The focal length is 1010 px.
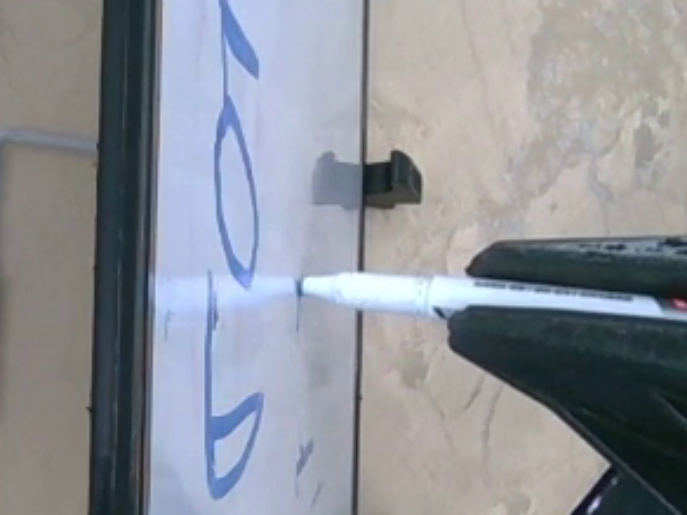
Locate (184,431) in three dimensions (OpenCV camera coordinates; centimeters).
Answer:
(-2.0, 2.1, 12.1)

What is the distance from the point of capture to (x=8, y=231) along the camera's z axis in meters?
0.353

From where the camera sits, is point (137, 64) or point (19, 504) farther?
point (19, 504)

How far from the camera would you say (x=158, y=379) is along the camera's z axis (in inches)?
4.27

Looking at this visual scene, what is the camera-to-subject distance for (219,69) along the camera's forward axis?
0.144 meters

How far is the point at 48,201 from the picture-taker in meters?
0.362

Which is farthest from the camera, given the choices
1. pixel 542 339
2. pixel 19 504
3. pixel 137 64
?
pixel 19 504

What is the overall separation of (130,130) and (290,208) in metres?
0.103

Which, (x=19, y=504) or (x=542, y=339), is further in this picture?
(x=19, y=504)

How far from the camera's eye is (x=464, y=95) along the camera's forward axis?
0.462 meters

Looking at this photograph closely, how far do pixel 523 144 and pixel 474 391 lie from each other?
11.3 centimetres

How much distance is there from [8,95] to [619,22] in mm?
295

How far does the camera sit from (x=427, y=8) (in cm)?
45.8

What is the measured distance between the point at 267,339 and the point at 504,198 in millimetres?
298

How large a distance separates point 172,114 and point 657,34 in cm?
44.9

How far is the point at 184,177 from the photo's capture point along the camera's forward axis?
12.4cm

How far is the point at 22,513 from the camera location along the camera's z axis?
34.0 centimetres

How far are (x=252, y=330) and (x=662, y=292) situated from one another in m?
0.082

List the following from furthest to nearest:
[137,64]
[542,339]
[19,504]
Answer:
[19,504] > [542,339] > [137,64]

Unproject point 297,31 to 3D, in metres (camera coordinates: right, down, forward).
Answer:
(-0.011, -0.048, 0.226)

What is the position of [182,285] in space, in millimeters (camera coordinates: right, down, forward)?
(-20, 3, 121)

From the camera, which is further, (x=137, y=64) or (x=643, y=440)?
(x=643, y=440)

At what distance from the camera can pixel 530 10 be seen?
1.598ft
